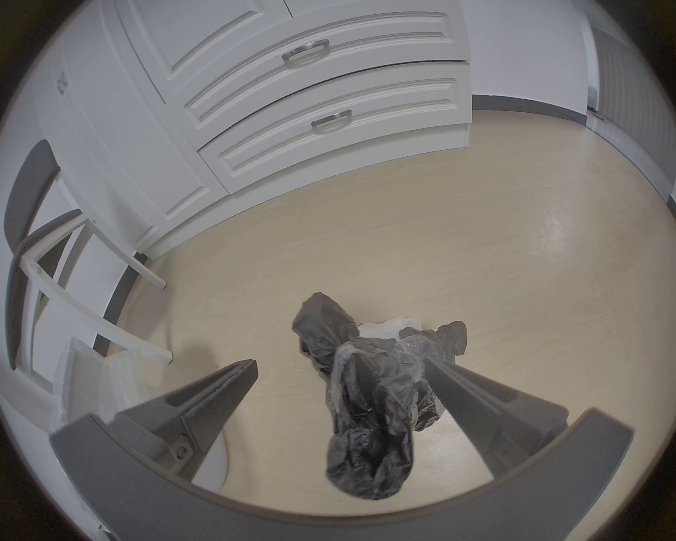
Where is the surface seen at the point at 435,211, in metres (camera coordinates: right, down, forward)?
(0.192, -0.118, 0.325)

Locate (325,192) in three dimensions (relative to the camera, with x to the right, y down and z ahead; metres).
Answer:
(-0.035, -0.223, 0.492)

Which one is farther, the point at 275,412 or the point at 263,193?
the point at 263,193

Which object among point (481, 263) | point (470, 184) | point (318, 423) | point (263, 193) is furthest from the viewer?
point (263, 193)

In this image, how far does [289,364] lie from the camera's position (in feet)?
0.803

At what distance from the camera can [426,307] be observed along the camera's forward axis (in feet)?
0.760

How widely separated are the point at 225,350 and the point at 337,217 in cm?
36.0

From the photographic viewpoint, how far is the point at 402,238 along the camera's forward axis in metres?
0.313

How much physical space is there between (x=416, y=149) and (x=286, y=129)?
14.88 inches

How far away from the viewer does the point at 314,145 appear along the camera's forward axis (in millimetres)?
448

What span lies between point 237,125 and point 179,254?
601 mm

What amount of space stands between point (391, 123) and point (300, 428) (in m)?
0.660

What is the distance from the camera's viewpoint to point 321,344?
0.084m

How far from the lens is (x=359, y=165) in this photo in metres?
0.509

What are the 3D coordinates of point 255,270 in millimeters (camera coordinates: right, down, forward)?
(-185, -2, 391)

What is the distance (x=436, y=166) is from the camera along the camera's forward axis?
0.415m

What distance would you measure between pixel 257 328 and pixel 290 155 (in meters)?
0.466

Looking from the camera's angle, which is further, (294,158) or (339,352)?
(294,158)

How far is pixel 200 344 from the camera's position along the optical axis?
32.1 cm

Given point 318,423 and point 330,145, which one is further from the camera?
point 330,145

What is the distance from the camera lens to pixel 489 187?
31.5 cm

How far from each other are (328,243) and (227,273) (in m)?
0.278

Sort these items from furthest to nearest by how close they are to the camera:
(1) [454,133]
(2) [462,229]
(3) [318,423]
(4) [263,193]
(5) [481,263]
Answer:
(4) [263,193]
(1) [454,133]
(2) [462,229]
(5) [481,263]
(3) [318,423]
